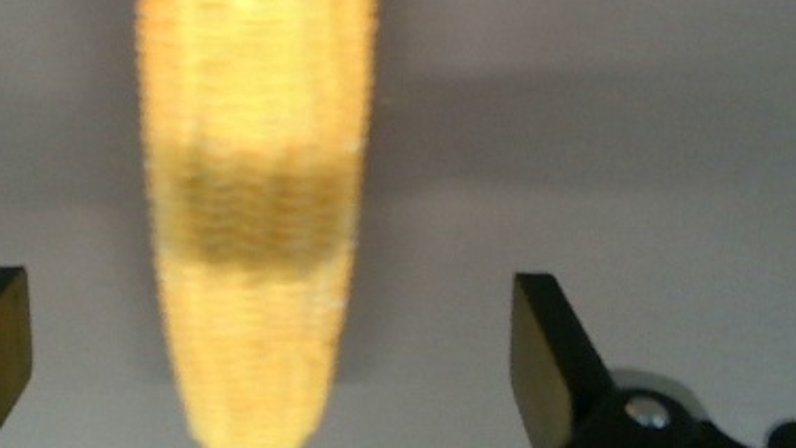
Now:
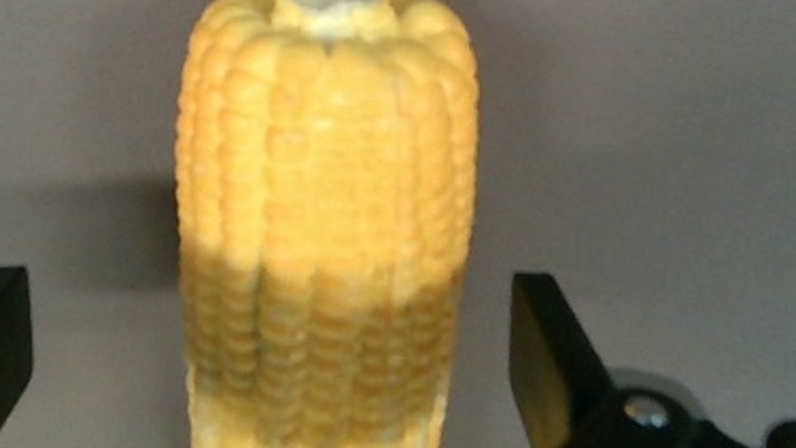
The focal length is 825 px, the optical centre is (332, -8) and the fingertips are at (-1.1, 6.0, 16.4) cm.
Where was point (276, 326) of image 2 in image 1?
[212, 159]
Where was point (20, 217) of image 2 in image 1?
[0, 109]
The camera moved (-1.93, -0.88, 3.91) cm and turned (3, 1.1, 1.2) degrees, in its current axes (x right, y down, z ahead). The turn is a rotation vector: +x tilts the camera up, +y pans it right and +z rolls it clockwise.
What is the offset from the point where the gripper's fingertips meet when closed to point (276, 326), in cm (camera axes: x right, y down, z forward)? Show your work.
Match in image 1: (212, 159)
Lens distortion: small
With the camera's turn undone = (212, 159) rotated by (-3, -1.1, -1.2) degrees = (198, 208)
Parallax in y = 208 - 326 = -118 px
Pixels from centre = 208 - (-8) = 216 px
Depth = (focal length * move down - pixels from centre * move ahead) / parallax = (825 * (-0.88) - 216 * 3.91) / (-118) = (-726 - 844.56) / (-118) = -1570.56 / (-118) = 13.3 cm
Right of the camera = (x - centre x) * depth / focal length = (276 - 332) * 13.3 / 825 = -0.9 cm
Down from the camera = (y - centre y) * depth / focal length = (326 - (-8)) * 13.3 / 825 = 5.4 cm
Offset = (right, down, depth) - fingertips = (-0.9, 5.4, 13.3) - (-1.1, 6.0, 16.4) = (0.2, -0.6, -3.1) cm
Between the fingers? maybe
